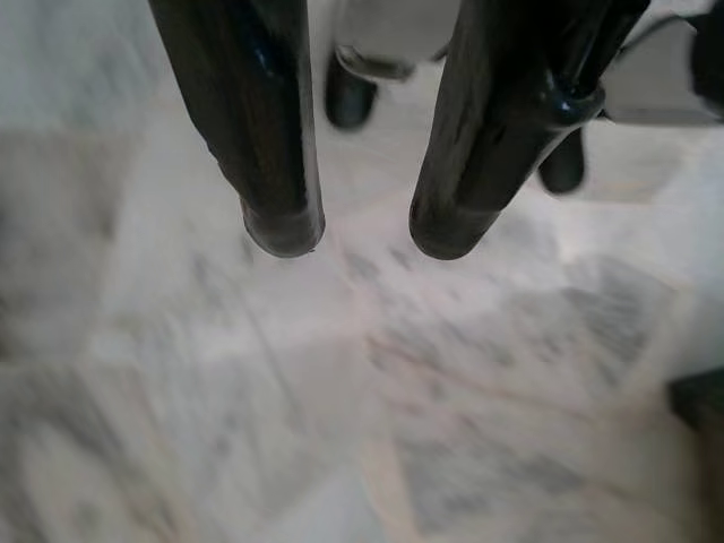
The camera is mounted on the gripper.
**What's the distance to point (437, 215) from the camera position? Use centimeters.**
About 8.4 cm

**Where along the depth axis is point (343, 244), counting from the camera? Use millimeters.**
About 639 mm

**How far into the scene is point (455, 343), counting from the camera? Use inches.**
About 26.2 in

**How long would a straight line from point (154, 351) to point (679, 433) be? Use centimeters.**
About 93.4 cm

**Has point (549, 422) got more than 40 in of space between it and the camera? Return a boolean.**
False

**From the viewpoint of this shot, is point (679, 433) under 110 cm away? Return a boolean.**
True

